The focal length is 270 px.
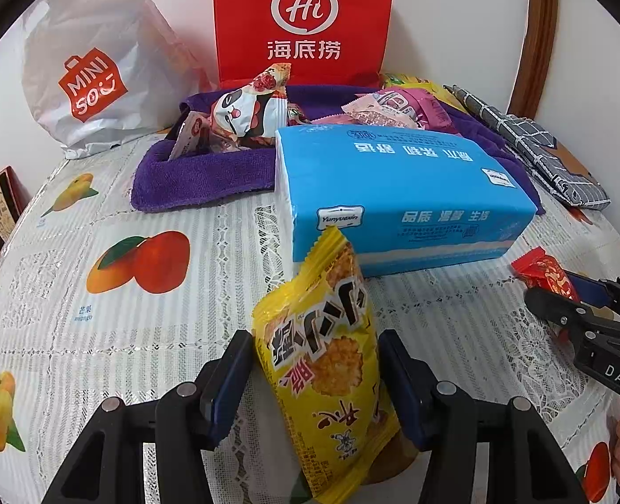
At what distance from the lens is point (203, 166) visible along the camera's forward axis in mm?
168

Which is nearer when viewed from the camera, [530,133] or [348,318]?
[348,318]

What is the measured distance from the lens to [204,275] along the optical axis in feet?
0.49

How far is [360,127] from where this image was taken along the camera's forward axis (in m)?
0.15

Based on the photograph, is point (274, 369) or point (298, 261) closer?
point (274, 369)

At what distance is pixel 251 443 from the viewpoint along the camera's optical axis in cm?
8.9

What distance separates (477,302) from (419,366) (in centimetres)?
8.9

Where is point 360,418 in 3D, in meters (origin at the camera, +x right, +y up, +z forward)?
(0.017, -0.056, 0.079)

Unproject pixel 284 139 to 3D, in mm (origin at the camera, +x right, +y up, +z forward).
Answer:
(-14, 63, 142)

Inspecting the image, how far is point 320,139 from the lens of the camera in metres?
0.14

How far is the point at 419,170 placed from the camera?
12.4 centimetres

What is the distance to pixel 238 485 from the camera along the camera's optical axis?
0.07 m

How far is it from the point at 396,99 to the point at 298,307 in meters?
0.25

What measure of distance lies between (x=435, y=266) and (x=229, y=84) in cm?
33.5

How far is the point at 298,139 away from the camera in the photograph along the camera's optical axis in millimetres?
138

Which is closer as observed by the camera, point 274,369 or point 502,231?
point 274,369

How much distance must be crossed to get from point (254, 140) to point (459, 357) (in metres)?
0.18

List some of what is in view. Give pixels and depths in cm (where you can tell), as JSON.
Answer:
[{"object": "red Haidilao paper bag", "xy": [305, 18]}, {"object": "yellow rice-cracker packet", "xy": [325, 372], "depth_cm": 8.2}, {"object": "panda packet", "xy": [243, 111], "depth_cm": 15.1}, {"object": "white Miniso bag", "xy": [95, 71]}, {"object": "blue tissue pack", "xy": [400, 195], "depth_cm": 11.3}, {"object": "purple towel", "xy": [196, 177], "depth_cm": 17.1}]
